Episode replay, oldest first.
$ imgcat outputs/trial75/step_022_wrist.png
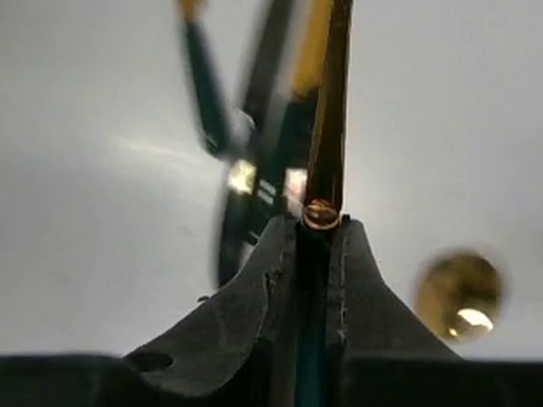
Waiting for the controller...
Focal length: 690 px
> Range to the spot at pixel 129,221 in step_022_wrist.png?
39.0 cm
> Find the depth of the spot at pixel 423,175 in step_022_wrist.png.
35.0 cm
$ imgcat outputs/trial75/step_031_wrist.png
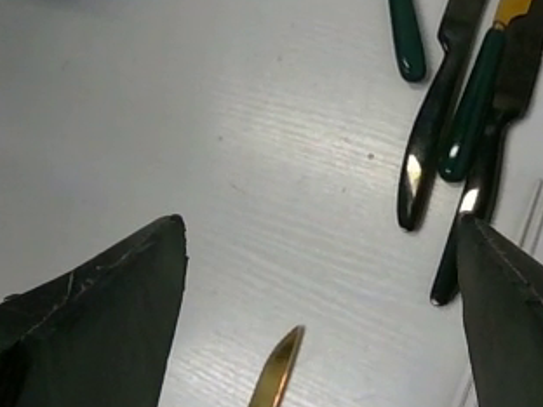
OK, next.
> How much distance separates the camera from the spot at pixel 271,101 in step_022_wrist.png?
37.5 cm
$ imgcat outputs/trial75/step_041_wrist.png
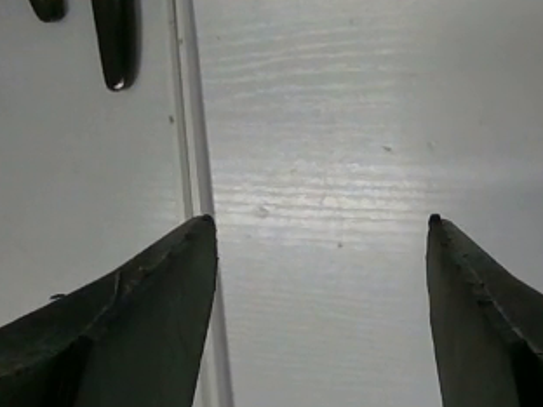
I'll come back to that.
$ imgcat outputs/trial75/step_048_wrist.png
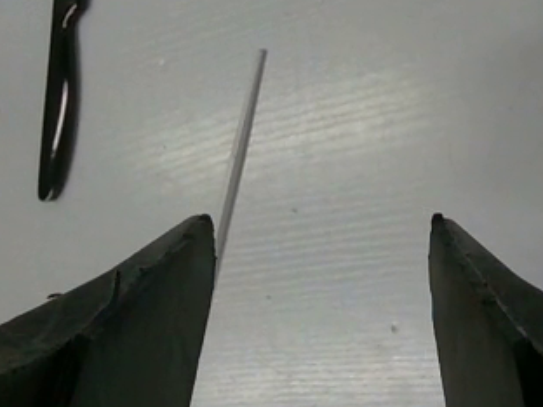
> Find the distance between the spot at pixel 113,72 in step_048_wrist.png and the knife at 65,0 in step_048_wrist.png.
4.7 cm
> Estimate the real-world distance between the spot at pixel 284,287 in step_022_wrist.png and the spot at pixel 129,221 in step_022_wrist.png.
29.9 cm
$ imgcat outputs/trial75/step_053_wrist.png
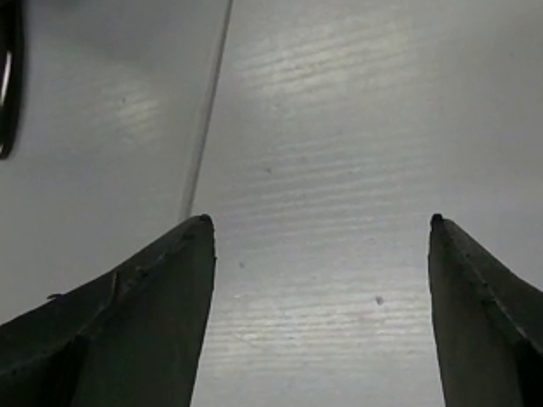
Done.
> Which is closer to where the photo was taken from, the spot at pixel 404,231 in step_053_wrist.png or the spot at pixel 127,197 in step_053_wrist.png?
the spot at pixel 404,231 in step_053_wrist.png
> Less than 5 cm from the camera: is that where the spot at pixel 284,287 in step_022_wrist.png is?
no
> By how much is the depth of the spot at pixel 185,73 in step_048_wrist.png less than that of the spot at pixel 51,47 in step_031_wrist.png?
10.5 cm
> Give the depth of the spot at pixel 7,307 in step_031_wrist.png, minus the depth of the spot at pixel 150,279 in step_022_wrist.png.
-28.3 cm
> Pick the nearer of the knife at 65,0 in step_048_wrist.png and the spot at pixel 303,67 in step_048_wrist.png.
the spot at pixel 303,67 in step_048_wrist.png
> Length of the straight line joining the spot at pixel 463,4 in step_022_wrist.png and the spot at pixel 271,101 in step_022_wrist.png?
11.7 cm
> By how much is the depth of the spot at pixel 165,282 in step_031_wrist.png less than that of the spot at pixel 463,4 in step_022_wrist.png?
21.8 cm
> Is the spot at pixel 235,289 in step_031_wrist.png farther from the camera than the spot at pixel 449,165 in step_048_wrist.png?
yes
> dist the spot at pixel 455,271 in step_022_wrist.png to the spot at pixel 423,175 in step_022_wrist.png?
5.2 cm
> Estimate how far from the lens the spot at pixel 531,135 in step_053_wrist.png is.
23.6 cm
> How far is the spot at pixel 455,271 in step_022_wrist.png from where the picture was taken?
33.9 cm
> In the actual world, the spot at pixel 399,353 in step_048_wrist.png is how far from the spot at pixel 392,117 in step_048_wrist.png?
10.2 cm
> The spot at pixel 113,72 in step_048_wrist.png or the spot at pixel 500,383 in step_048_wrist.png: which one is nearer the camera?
the spot at pixel 500,383 in step_048_wrist.png
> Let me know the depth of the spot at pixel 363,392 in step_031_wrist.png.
33.8 cm
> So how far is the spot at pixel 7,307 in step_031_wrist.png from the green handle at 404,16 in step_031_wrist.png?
29.1 cm
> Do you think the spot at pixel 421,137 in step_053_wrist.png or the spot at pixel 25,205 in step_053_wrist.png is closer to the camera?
the spot at pixel 421,137 in step_053_wrist.png
